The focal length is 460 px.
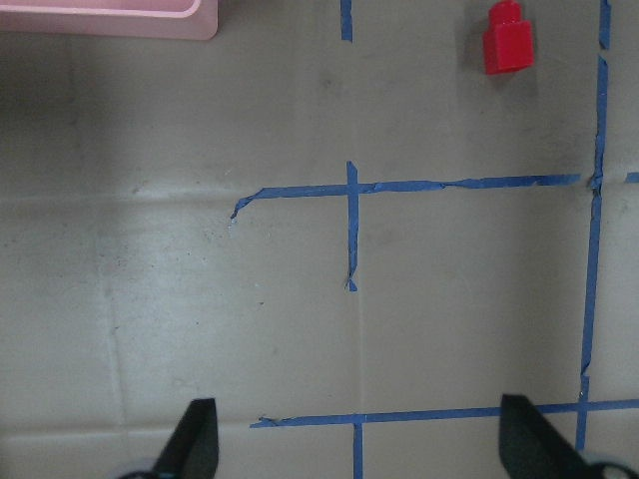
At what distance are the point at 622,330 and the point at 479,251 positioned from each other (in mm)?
176

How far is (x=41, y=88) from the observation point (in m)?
0.424

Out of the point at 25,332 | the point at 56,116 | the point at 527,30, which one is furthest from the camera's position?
the point at 25,332

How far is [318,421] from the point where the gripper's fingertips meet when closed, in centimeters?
35.6

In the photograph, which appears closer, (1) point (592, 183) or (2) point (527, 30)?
(2) point (527, 30)

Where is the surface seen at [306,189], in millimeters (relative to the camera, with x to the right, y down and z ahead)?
(-15, -49, 446)

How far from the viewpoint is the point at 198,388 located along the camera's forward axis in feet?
1.575

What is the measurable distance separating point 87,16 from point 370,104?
0.787 feet

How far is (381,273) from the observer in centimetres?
46.2

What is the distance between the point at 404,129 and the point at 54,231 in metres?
0.350

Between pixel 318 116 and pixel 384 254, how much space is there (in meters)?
0.148

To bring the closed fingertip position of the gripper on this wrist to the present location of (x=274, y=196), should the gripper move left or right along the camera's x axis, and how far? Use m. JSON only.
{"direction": "left", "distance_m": 0.057}

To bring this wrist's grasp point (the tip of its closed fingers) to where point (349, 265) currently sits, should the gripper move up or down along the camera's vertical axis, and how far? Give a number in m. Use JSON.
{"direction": "up", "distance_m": 0.031}

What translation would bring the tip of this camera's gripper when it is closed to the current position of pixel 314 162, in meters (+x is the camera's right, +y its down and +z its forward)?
(-0.019, -0.131, 0.281)

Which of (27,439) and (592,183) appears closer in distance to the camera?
(592,183)

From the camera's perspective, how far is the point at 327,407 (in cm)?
48.6

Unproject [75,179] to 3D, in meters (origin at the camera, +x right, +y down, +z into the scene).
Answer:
(-0.233, -0.057, 0.439)

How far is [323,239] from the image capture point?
45.5 centimetres

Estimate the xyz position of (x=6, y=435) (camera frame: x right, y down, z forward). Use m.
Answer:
(-0.332, 0.207, 0.485)

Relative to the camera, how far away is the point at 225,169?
44.1cm

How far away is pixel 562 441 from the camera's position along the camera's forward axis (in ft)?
0.378

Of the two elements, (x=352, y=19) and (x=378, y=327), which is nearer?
(x=352, y=19)

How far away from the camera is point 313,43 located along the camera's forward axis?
0.423 metres

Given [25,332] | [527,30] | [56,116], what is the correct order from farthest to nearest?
[25,332]
[56,116]
[527,30]

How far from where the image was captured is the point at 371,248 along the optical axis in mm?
458

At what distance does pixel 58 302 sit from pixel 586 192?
0.531m

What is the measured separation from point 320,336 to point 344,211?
5.15 inches
